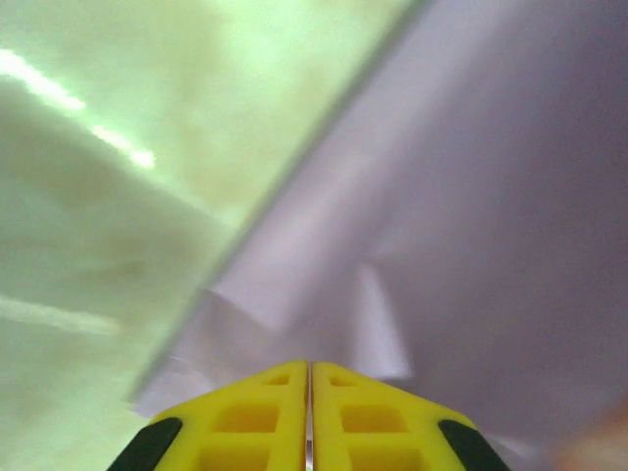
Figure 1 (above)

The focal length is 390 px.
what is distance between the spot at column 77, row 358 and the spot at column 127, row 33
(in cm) About 8.4 cm
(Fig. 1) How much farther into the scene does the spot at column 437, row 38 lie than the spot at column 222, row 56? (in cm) About 5.2 cm
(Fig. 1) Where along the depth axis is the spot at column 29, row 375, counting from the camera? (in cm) About 9.8 cm
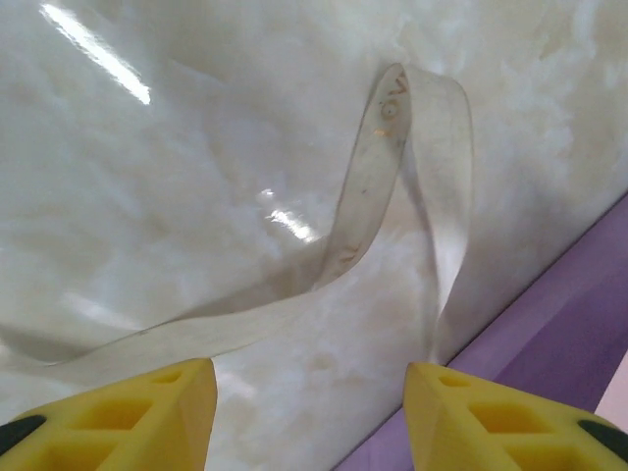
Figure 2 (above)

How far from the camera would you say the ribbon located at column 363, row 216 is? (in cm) About 19.6 cm
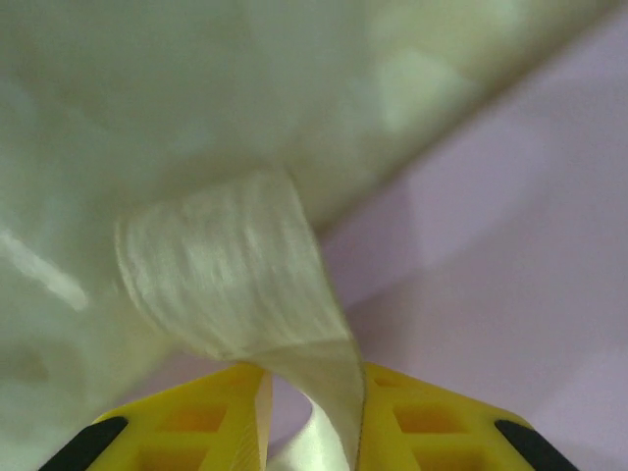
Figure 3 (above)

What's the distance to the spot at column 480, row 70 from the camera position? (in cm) About 6.8 cm
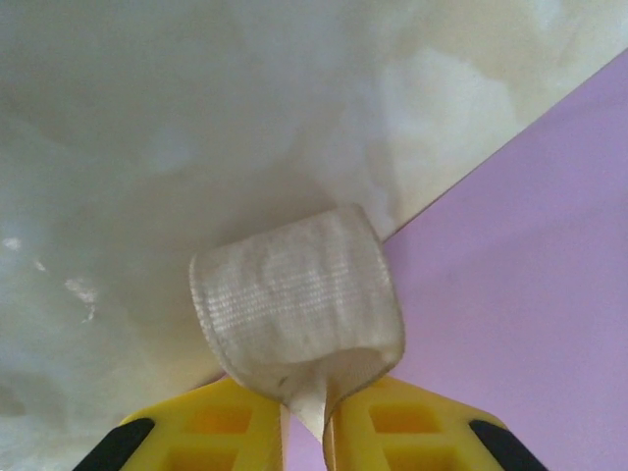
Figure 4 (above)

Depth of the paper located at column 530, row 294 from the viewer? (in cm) About 9.3 cm
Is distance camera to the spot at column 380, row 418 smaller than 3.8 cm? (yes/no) No
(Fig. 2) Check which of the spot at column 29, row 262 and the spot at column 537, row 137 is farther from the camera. The spot at column 537, row 137
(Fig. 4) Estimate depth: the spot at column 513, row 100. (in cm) About 6.4 cm
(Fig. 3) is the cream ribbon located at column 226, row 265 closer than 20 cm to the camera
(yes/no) Yes
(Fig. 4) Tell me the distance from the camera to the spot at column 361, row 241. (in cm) About 6.2 cm
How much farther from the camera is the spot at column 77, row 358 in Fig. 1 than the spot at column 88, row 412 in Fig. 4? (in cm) 2.8 cm
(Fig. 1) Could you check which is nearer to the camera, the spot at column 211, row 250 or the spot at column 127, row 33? The spot at column 127, row 33
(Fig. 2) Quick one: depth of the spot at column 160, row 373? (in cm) About 8.2 cm
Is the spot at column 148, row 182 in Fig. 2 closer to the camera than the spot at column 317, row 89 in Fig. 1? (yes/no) No
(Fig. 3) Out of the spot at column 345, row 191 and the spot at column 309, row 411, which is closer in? The spot at column 345, row 191
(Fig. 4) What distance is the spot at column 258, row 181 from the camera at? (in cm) About 5.7 cm
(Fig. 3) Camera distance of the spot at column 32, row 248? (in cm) About 5.9 cm
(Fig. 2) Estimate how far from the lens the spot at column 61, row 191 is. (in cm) About 15.3 cm
